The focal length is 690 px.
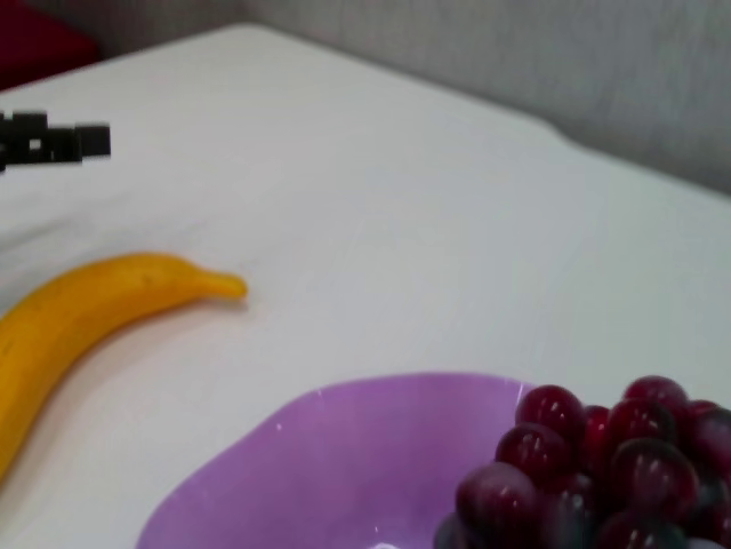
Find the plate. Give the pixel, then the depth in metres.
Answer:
(343,459), 0.289 metres

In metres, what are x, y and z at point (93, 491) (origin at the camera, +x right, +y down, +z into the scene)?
(-0.119, 0.091, 0.296)

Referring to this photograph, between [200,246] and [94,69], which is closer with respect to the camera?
[200,246]

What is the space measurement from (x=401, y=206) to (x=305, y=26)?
361mm

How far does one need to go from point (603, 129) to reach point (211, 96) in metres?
0.349

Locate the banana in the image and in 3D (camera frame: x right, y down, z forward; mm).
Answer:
(85,308), at (-145, 16, 351)

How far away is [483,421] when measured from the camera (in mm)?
298

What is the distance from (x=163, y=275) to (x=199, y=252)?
68 millimetres

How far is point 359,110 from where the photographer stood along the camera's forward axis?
0.622m

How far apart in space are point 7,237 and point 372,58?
1.334 ft

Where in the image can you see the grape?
(594,470)

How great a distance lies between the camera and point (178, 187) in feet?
1.653

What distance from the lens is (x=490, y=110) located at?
63.5 cm

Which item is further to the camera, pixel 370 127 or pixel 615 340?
pixel 370 127

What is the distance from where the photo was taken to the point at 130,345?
1.211 feet

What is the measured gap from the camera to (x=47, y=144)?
14.63 inches

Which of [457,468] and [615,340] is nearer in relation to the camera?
[457,468]

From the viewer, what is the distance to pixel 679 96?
0.544 m

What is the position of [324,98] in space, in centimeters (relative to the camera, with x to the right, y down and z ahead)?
(-4.5, -16.4, 64.1)

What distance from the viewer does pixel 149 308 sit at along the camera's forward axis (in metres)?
0.374
